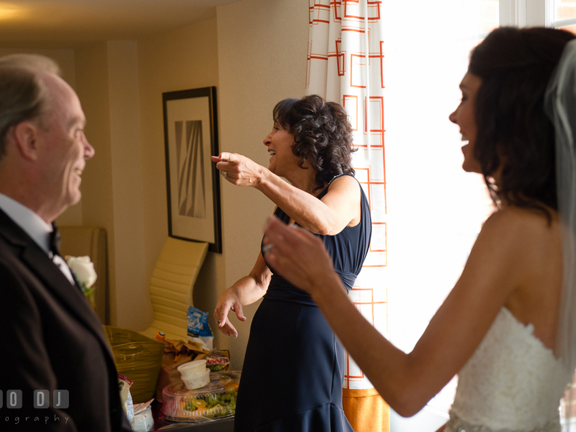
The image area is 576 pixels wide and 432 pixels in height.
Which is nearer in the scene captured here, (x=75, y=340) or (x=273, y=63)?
(x=75, y=340)

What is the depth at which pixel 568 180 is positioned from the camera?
1055 millimetres

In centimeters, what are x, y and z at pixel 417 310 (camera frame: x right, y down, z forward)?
(56, 41, 247)

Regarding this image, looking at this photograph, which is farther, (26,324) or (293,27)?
(293,27)

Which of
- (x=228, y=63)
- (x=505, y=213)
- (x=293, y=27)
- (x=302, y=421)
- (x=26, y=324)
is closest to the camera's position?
(x=26, y=324)

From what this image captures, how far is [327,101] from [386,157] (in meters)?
0.36

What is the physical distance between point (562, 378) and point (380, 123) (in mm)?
1432

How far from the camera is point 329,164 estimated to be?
201 cm

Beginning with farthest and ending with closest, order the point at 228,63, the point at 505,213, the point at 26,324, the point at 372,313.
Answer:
the point at 228,63 → the point at 372,313 → the point at 505,213 → the point at 26,324

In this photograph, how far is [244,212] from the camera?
344 cm

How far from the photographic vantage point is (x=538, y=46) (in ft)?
3.45

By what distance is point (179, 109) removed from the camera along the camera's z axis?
4.37 m

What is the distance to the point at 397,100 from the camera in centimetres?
244

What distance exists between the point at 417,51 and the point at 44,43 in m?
3.87

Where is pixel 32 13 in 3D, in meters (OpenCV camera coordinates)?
(-1.62, -1.28, 3.56)

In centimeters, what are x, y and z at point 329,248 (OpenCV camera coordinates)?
(14, 11, 189)

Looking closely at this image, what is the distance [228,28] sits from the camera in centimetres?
355

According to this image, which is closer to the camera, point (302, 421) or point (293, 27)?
point (302, 421)

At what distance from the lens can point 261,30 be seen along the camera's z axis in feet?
10.6

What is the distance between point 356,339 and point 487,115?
0.49m

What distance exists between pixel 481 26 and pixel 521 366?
134 centimetres

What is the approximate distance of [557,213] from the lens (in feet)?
3.53

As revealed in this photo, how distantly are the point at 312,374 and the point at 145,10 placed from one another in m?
2.73
